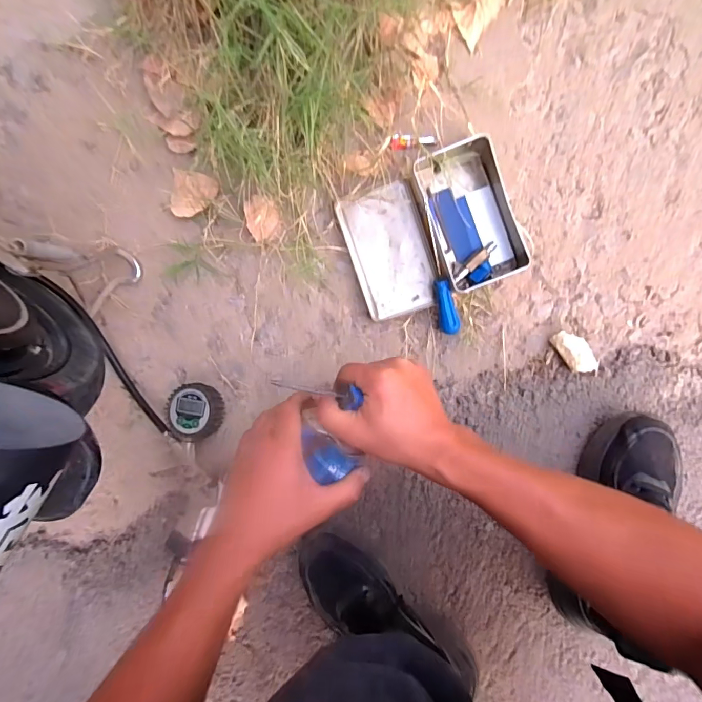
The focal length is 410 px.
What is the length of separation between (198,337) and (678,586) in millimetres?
544

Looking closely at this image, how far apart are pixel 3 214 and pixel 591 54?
0.808 metres

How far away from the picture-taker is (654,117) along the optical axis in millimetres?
526

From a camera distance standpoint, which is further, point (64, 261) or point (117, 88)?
point (117, 88)

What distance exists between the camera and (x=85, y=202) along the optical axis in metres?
0.561

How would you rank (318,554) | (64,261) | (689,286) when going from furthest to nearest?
(689,286) > (318,554) > (64,261)

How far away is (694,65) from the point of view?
1.689 feet

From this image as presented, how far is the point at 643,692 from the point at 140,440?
2.498ft

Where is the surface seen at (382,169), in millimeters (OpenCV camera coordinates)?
(40, -233, 524)

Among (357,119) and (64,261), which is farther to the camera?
(357,119)

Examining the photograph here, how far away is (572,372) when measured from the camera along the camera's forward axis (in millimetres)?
535

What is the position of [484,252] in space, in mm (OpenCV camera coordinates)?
(173, -127, 528)

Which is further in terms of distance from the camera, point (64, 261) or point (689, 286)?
point (689, 286)

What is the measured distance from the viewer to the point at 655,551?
0.875 ft

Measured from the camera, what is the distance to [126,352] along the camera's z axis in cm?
57.2

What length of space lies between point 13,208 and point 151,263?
208mm

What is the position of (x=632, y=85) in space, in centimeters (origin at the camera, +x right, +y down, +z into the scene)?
(36.0, -34.0, 52.2)

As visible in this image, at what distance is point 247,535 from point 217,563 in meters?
0.027

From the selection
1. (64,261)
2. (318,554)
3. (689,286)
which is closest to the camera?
(64,261)

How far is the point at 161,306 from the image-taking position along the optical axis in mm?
570

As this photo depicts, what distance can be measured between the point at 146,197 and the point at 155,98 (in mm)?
122

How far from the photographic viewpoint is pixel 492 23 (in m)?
0.508

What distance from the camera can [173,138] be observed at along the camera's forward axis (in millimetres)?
524
